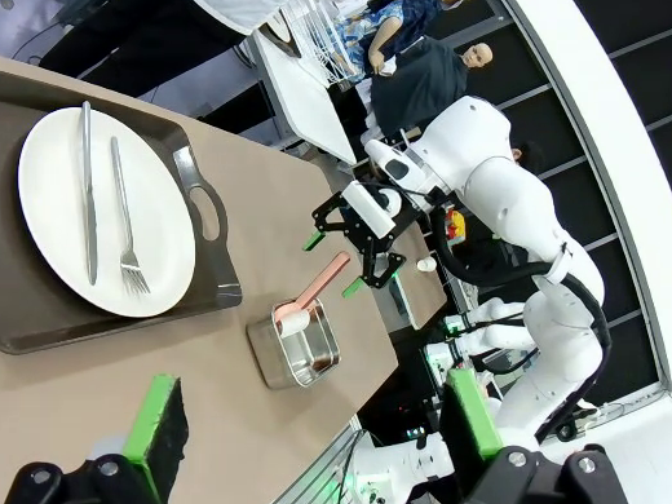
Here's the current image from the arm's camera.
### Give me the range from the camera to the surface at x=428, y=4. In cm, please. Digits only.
189.0

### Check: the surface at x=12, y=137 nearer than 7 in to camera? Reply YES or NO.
NO

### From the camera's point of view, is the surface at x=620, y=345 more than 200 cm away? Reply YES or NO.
YES

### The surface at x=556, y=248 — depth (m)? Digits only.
0.576

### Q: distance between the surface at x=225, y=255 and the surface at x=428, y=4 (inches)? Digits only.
69.6

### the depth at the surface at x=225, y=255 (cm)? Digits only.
64.7

